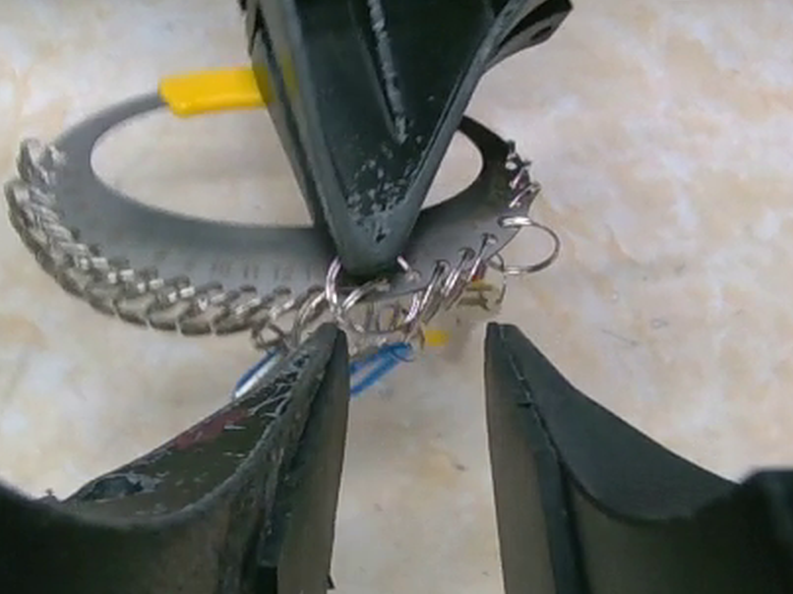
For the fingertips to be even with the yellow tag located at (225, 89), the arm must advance 9.7 centimetres.
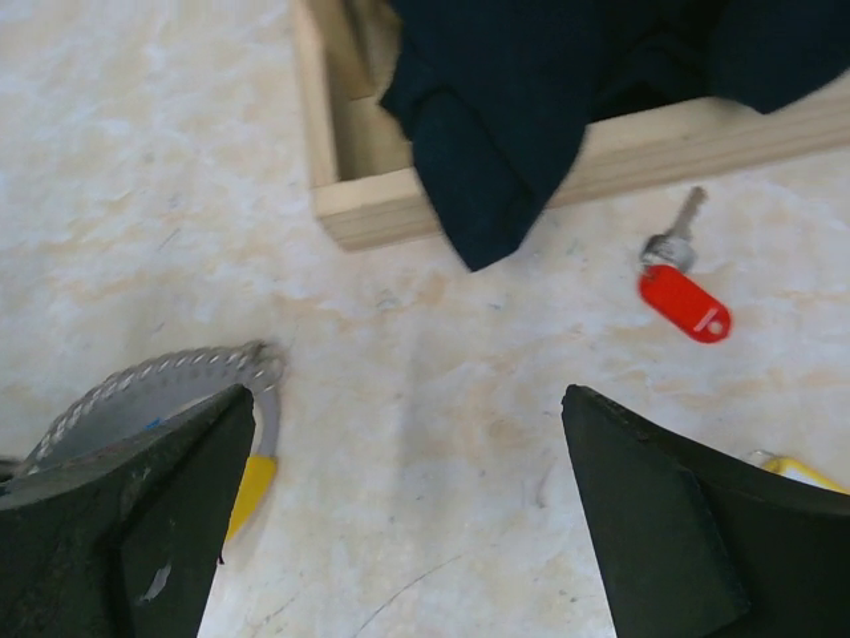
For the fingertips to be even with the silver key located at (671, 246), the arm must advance 11.9 centimetres.
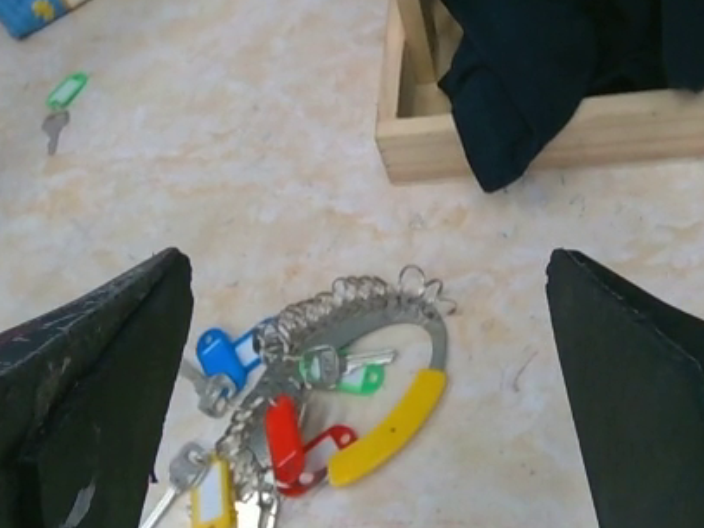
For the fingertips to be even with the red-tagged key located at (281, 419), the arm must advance 4.9 centimetres.
